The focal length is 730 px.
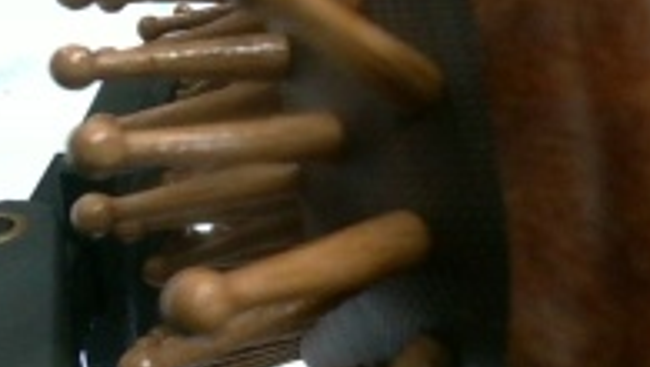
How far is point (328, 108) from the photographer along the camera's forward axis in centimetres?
8.1

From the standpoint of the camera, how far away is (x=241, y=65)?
0.276ft

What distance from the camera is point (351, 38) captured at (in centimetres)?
6.8

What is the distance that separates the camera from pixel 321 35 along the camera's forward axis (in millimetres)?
69

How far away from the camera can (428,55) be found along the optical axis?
0.223 ft

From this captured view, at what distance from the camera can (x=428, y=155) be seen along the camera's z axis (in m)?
0.069

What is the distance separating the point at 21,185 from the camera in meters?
0.207

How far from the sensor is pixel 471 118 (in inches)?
2.53

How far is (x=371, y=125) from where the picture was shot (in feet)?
0.248
